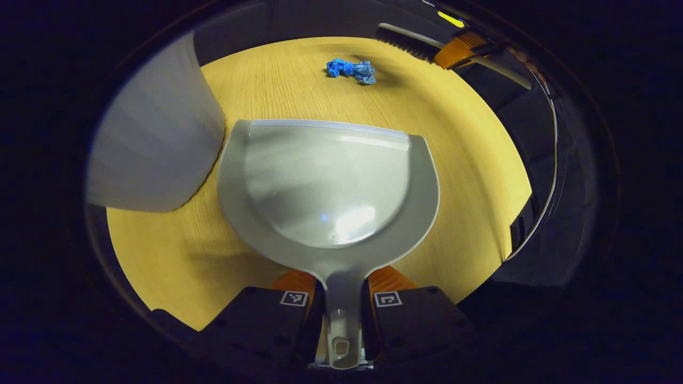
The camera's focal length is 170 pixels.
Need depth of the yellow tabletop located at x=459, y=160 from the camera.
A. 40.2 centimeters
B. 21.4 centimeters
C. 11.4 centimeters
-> B.
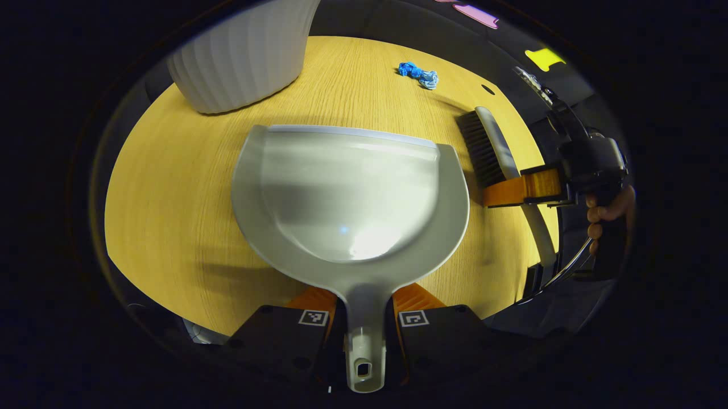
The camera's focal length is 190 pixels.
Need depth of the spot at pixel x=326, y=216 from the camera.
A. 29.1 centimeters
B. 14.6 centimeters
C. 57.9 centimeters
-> B.
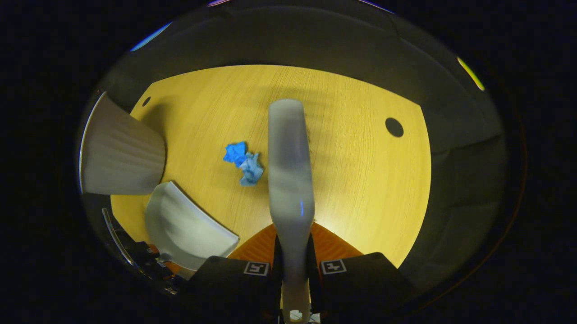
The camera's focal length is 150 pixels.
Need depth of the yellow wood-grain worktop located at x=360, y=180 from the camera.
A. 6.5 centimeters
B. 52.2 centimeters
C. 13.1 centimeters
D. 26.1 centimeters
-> D.
